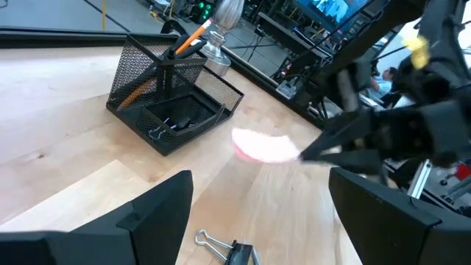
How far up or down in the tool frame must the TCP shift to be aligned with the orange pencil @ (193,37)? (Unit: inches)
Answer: up by 3 in
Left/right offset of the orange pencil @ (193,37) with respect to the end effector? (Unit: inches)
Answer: left by 3 in
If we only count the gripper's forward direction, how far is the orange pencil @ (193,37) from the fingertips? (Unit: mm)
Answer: approximately 259 mm
